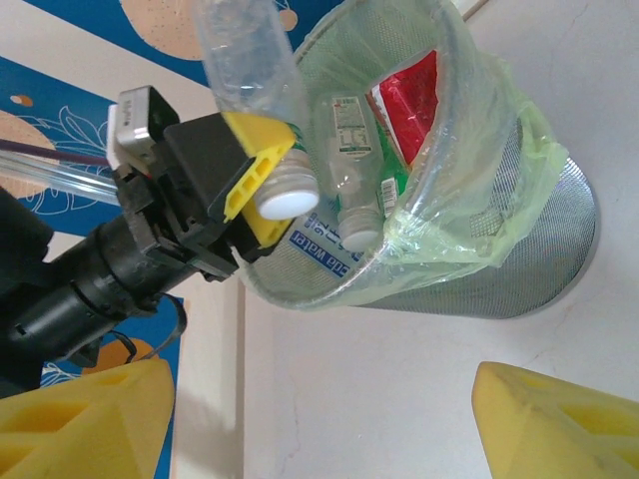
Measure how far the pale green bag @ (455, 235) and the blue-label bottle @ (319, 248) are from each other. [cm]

Close to 17.4 centimetres.

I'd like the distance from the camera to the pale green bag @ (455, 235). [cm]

Its depth is about 22.6 centimetres.

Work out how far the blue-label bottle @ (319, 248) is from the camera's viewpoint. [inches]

Roughly 15.0 inches from the viewpoint.

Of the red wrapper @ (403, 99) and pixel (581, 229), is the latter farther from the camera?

Yes

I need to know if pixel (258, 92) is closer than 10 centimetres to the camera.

No

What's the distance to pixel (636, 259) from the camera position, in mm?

That's 359 millimetres.

